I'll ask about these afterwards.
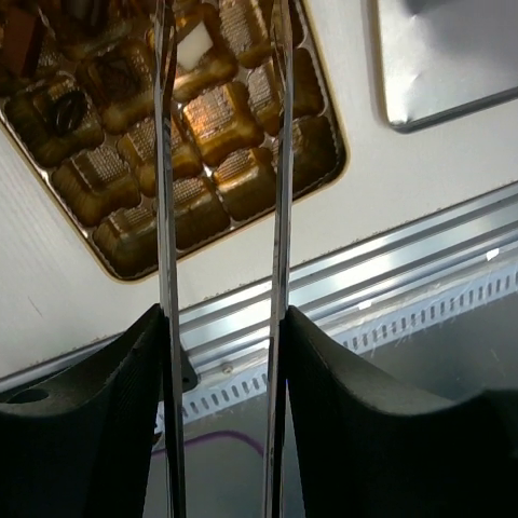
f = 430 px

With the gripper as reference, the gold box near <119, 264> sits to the left.
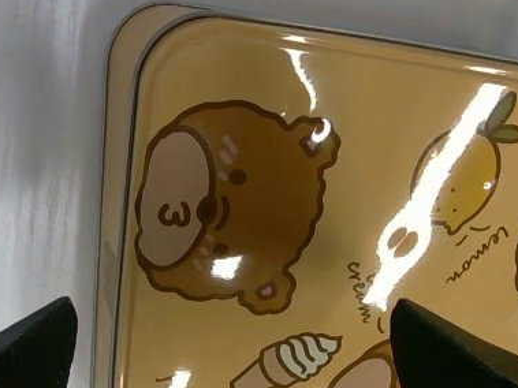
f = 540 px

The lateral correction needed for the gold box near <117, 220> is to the left.
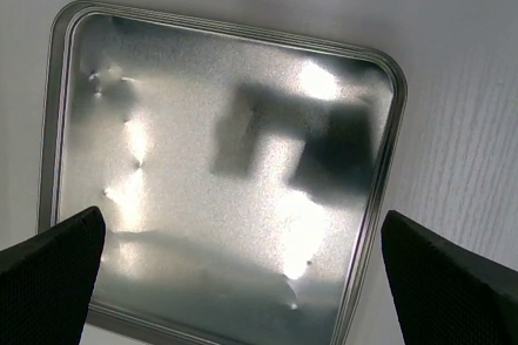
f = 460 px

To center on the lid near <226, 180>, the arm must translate left.
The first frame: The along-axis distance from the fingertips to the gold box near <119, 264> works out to 10.4 centimeters.
